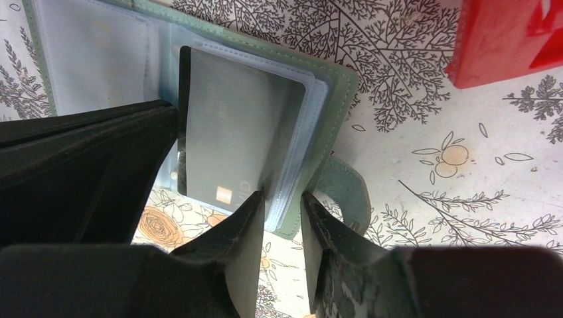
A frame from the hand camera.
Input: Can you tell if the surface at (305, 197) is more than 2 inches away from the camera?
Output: yep
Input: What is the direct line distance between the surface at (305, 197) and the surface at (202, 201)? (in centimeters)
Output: 6.7
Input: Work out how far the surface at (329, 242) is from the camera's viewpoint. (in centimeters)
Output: 8.1
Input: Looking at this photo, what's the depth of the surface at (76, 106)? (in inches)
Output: 6.1
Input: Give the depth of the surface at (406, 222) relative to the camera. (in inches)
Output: 5.6
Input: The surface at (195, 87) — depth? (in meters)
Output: 0.127
